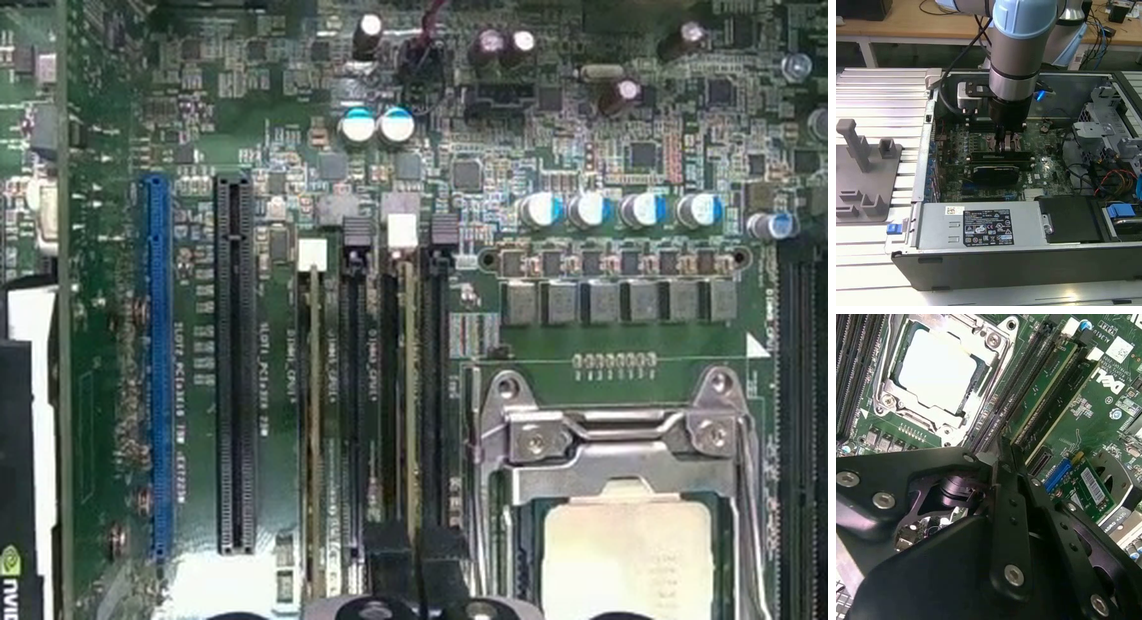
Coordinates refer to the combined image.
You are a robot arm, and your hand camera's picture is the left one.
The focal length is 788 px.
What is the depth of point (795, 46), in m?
0.205
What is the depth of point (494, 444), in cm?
19.6
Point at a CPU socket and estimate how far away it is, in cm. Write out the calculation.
Location: (617, 541)
Endpoints: (470, 515), (764, 515)
Apparent size = 764 - 470 = 294 px
Physical size ~ 7.6 cm
Distance from the camera = focal length * physical size / apparent size = 788 * 7.6 / 294 = 20.4 cm
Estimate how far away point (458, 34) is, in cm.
19.7
